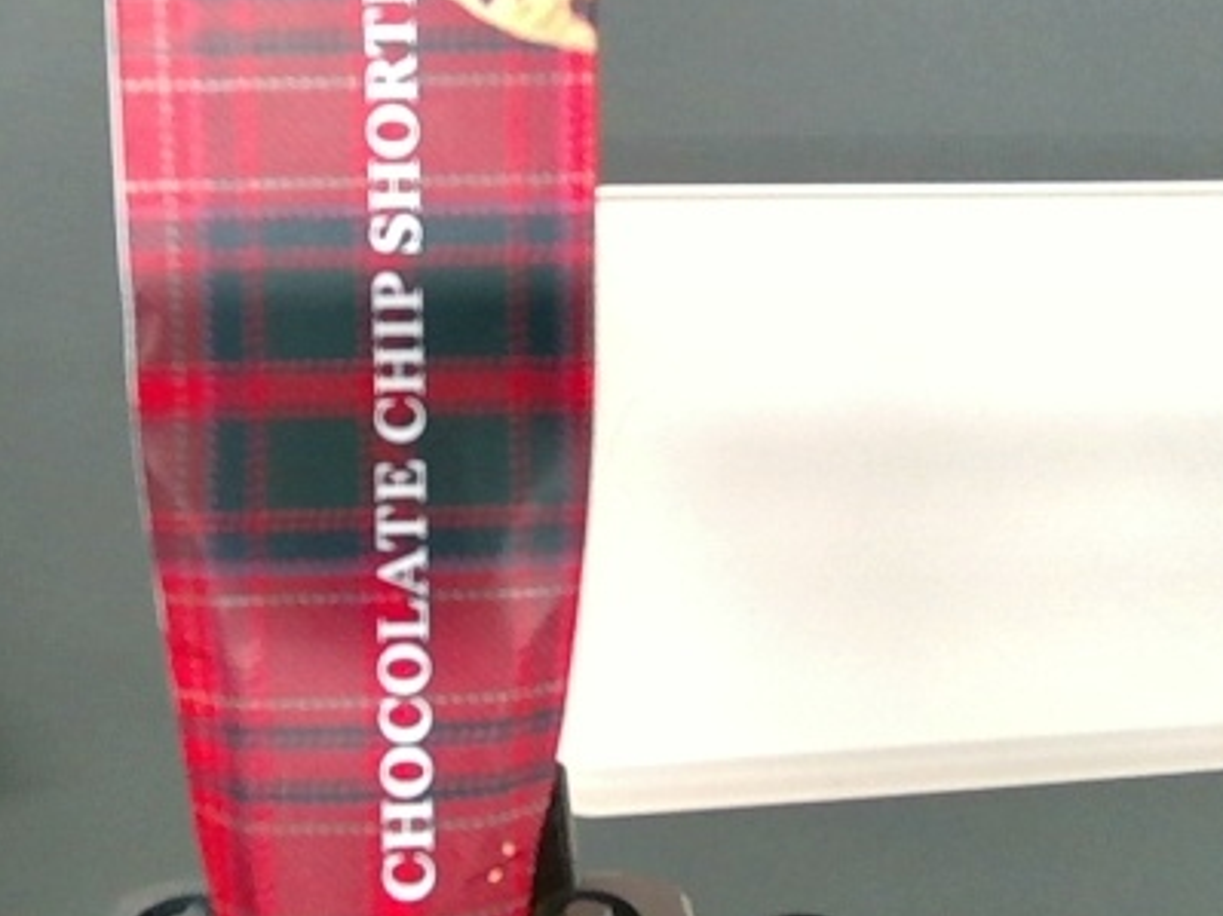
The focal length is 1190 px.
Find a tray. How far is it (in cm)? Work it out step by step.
Position in the image: (976, 473)
Opposite edges: (986, 186), (990, 790)
Size in pixels = √((990 − 986)² + (790 − 186)²) = 604 px
Real size ≈ 26.7 cm
Distance from the camera = focal length × real size / size in pixels = 1190 × 26.7 / 604 = 52.6 cm
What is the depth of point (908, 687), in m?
0.52
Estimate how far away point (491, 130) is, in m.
0.09
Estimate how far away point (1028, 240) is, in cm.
47.8
